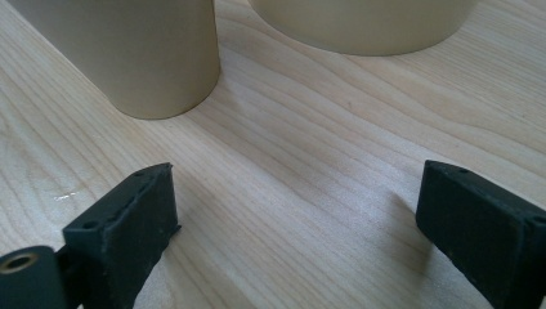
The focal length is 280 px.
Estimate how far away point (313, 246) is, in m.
0.095
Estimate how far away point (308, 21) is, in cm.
13.1
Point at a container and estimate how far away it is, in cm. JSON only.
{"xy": [359, 22], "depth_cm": 12.2}
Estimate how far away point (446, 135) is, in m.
0.115
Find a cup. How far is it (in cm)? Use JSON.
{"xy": [144, 54], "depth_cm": 8.9}
